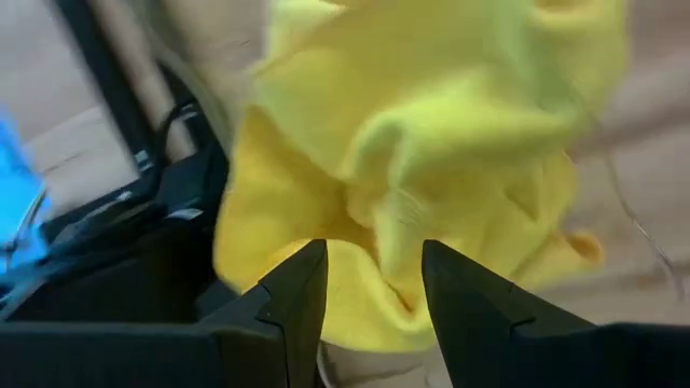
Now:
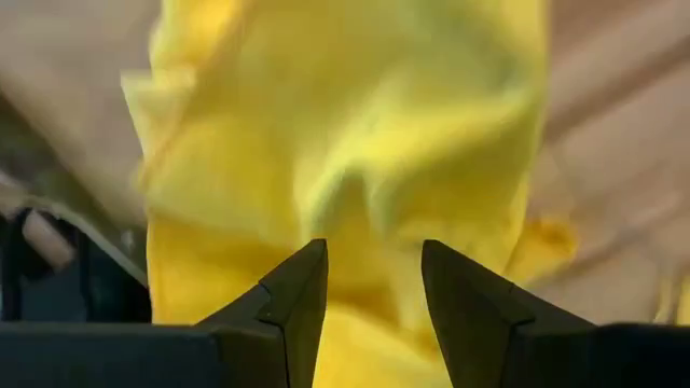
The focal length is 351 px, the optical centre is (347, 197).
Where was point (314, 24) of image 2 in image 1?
out of view
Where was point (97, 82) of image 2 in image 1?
[243, 17]
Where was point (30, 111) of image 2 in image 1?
[189, 33]
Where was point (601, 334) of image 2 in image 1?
on the gripper
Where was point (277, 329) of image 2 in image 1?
on the gripper
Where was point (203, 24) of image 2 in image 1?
out of view
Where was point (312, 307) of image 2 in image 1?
on the gripper
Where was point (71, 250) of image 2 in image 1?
[189, 151]
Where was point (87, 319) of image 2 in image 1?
[189, 207]
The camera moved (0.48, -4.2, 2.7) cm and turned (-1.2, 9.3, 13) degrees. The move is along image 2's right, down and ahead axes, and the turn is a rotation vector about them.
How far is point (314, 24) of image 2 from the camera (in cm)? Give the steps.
In image 1: out of view, so can't triangulate
Estimated depth ~ 19.1 cm
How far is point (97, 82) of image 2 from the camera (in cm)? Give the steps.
In image 1: (243, 17)
Lens distortion: small
With the camera's turn undone = (243, 17) rotated by (1.2, -9.3, -13) degrees = (133, 31)
Shift in y = 31 - 82 = -51 px
Pixels from centre = 31 - 197 = -166 px
Depth = (focal length * move down - pixels from centre * move ahead) / shift = (351 * (-4.2) - (-166) * 2.7) / (-51) = (-1474.2 - (-448.2)) / (-51) = -1026 / (-51) = 20.1 cm
